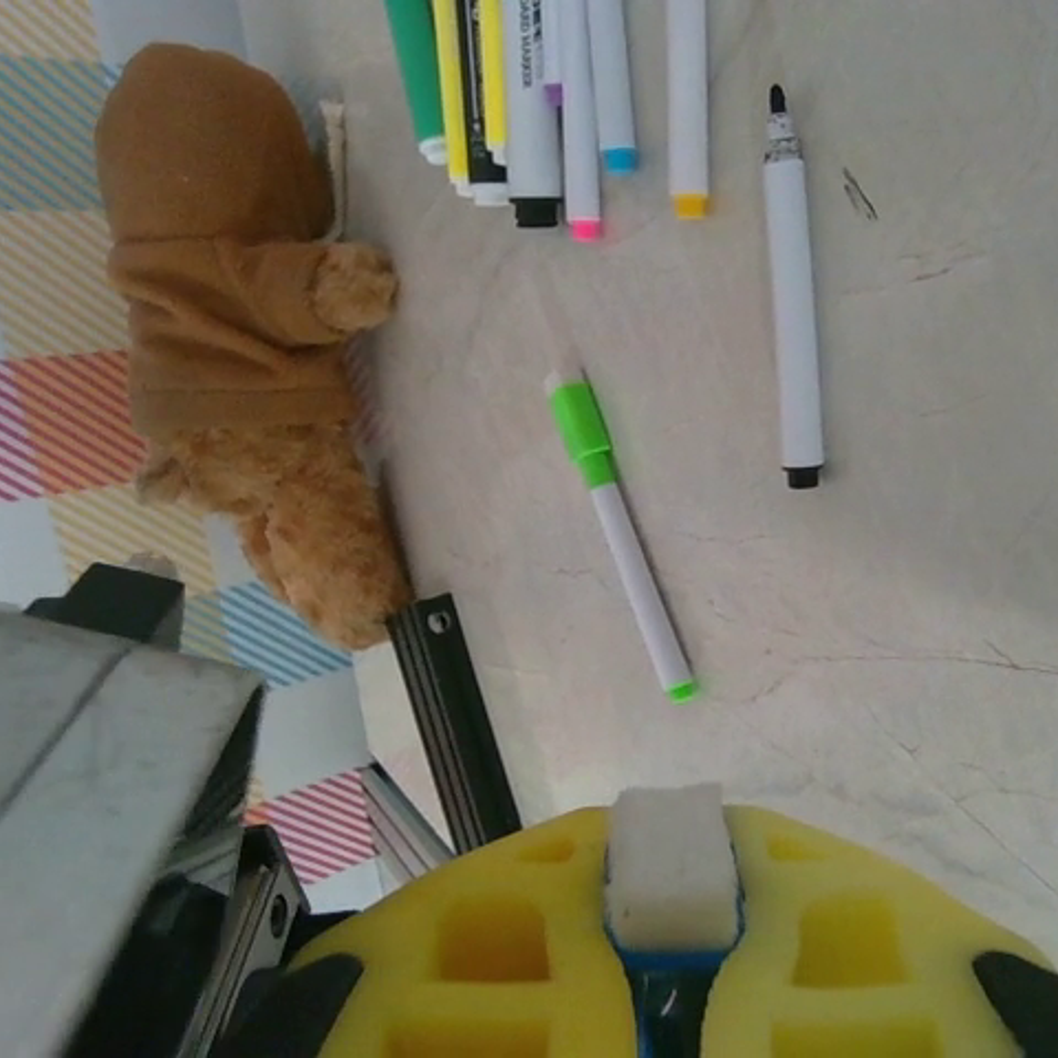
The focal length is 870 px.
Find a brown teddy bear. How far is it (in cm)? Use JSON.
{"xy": [247, 309], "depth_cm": 39.9}
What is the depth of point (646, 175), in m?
0.24
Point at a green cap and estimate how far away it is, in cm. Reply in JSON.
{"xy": [576, 406], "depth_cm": 27.8}
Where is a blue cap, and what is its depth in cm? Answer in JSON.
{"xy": [620, 159], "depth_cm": 23.5}
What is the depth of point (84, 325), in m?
0.55
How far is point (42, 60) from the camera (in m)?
0.52
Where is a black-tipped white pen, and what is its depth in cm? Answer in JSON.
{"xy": [785, 197], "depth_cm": 19.0}
